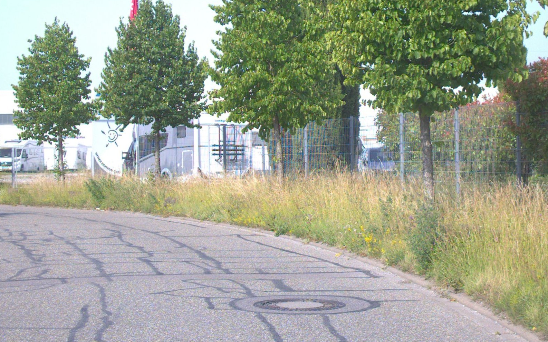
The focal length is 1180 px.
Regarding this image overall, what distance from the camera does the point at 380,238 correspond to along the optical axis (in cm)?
1539

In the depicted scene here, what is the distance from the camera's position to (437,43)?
15.2 m

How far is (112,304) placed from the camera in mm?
11121

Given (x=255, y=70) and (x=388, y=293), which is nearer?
(x=388, y=293)

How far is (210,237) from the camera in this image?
65.2ft

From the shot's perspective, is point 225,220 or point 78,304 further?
point 225,220

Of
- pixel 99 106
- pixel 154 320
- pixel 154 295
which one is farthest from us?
pixel 99 106

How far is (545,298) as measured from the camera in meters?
9.40

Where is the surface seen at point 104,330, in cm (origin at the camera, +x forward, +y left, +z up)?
(971, 139, -130)

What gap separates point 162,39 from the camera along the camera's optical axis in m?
30.6

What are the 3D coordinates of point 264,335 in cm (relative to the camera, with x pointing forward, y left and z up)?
(937, 8, -129)

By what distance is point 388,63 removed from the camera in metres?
15.0

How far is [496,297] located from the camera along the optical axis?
419 inches

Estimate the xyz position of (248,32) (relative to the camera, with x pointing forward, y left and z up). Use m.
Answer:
(23.81, 0.52, 2.78)

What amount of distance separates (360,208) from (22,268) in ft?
18.9

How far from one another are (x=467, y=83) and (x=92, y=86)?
23067 mm

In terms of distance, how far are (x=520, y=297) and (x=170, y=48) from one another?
70.2 ft

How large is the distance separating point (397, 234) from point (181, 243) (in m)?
4.42

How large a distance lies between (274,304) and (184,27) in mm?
20607

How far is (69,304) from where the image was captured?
11.3m

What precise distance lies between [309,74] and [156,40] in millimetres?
8653

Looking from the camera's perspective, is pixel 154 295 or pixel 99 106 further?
pixel 99 106

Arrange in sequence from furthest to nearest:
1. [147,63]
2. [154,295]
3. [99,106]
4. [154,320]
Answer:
[99,106] → [147,63] → [154,295] → [154,320]
